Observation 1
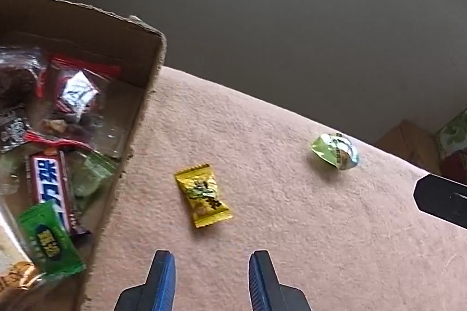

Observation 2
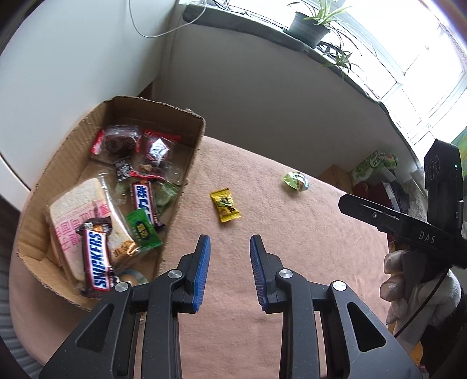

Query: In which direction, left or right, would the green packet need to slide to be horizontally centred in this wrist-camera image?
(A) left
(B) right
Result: B
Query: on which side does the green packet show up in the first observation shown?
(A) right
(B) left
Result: B
